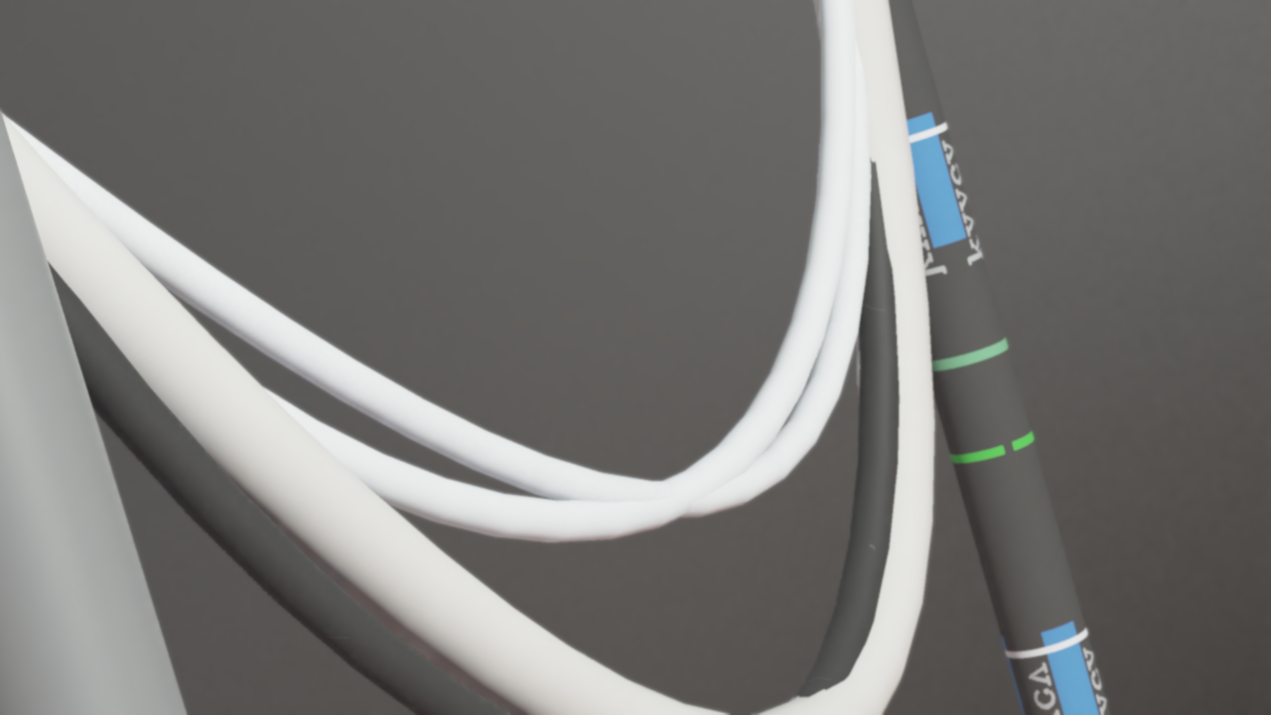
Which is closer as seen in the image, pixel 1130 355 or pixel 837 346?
pixel 837 346

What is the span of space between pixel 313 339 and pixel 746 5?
2.089 feet

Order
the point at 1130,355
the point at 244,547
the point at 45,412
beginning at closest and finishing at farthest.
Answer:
the point at 45,412
the point at 244,547
the point at 1130,355

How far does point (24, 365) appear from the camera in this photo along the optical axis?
0.464 m

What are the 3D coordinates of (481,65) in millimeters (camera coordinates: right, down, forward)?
(-45, -85, 1162)

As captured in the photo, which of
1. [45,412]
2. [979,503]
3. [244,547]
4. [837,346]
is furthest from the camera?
[979,503]

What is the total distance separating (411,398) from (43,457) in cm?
10.0

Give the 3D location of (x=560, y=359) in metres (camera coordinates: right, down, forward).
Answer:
(-0.022, 0.001, 1.173)

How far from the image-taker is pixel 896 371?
0.703 m

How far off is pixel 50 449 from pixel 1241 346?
2.473 ft

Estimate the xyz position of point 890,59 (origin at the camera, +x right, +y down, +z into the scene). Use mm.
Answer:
(46, -54, 720)

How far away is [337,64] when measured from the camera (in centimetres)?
116.1

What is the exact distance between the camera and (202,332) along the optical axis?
0.509m

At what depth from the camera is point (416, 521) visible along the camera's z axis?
3.864ft

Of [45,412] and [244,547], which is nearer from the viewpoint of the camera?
[45,412]

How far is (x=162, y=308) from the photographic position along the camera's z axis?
50.1cm

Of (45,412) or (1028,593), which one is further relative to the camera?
(1028,593)

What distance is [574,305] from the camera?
1.171 m

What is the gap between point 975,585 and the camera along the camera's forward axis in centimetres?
118.4

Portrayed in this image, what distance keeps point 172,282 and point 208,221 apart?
65.5cm

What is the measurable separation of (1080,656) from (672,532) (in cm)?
44.4

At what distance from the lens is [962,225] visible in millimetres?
732

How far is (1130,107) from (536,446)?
0.658 ft
